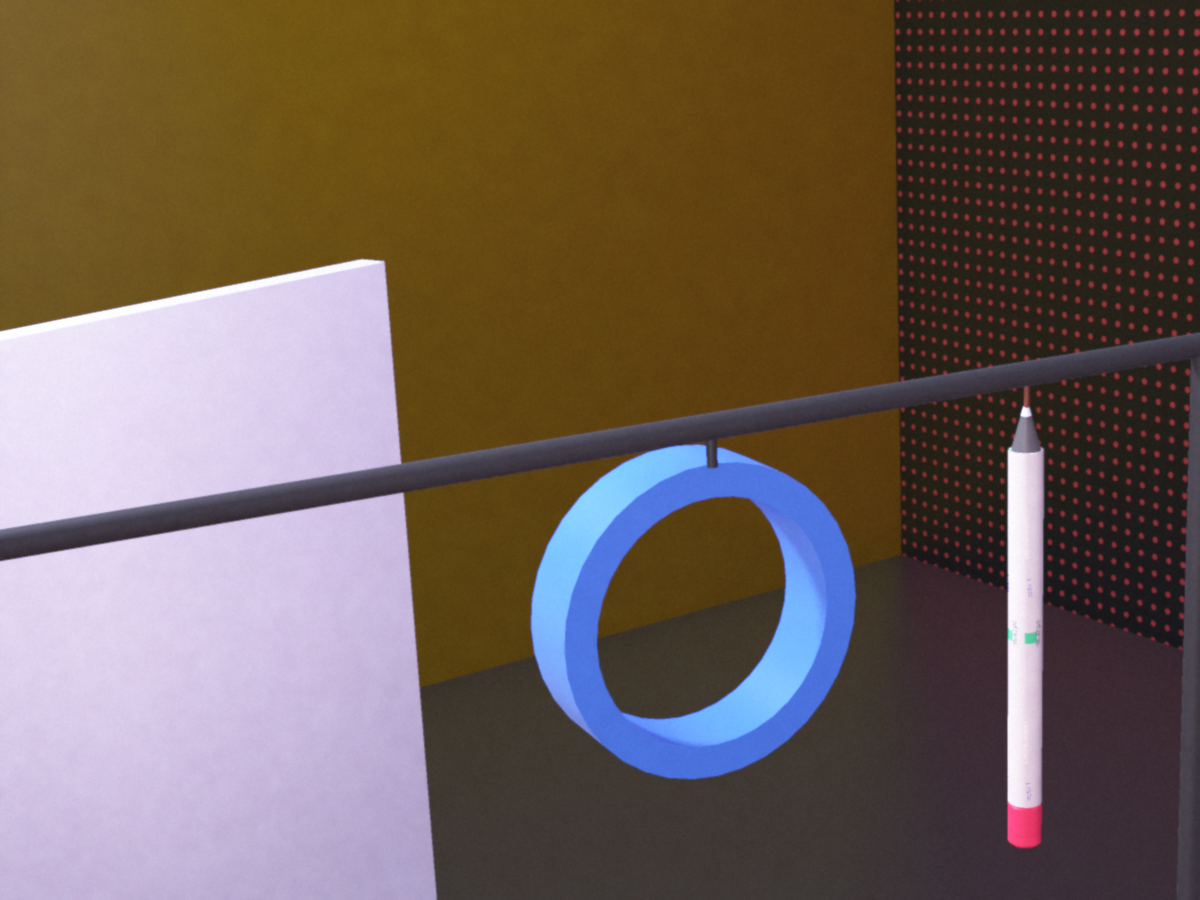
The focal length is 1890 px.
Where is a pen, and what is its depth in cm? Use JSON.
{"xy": [1025, 634], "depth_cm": 59.6}
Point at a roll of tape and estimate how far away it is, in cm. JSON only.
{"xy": [785, 664], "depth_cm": 57.9}
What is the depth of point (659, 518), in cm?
53.6
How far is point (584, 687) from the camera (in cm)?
53.7
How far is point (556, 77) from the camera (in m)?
3.844
